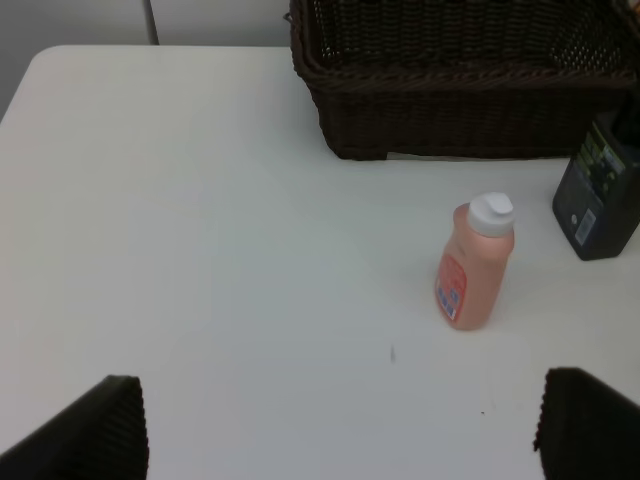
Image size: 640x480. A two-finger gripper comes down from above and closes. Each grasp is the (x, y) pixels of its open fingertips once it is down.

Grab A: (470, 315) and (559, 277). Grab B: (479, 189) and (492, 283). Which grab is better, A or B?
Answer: B

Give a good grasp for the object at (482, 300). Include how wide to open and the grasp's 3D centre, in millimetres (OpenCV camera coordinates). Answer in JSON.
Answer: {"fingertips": [[432, 236], [520, 216]], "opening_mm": 62, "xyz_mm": [102, -6, 393]}

